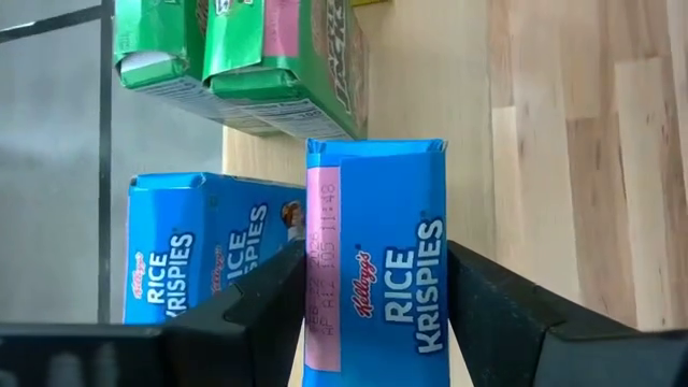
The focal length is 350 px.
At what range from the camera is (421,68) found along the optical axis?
0.756 feet

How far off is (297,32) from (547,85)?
0.313 metres

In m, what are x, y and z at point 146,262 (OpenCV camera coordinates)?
(-0.077, 0.026, 0.133)

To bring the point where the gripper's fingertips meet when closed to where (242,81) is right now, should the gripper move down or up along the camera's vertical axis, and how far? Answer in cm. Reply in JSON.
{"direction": "up", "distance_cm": 6.3}

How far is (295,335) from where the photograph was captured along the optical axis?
86 millimetres

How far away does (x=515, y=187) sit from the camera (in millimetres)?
345

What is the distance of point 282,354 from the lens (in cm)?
7.6

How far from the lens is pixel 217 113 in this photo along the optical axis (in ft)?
0.644

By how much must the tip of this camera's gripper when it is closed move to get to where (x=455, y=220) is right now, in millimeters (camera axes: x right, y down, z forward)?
(58, -4, 106)

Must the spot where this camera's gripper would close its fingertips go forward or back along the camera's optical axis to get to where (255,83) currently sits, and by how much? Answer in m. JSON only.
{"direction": "forward", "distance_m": 0.021}

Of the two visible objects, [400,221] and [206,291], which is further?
[206,291]

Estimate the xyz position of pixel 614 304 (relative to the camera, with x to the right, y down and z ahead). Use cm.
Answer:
(24.4, 9.9, 31.3)

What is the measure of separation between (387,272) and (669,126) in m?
0.370

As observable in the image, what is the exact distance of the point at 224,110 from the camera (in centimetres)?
18.7

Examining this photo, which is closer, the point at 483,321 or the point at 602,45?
the point at 483,321

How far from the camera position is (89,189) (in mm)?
1505

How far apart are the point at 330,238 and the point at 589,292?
333 mm

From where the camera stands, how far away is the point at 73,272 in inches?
59.20

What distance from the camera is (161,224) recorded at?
0.437 ft

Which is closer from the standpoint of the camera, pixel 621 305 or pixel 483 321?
pixel 483 321

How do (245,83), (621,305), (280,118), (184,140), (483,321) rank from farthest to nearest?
(184,140)
(621,305)
(280,118)
(245,83)
(483,321)

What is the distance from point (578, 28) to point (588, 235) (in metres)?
0.203

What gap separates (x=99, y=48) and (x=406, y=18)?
5.951 feet

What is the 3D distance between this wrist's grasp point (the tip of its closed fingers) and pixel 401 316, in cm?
2.4

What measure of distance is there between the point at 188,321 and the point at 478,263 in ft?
0.218

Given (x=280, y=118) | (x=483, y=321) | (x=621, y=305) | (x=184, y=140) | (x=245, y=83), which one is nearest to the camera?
(x=483, y=321)

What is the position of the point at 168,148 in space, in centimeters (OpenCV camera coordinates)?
(-72.0, -19.1, 139.9)
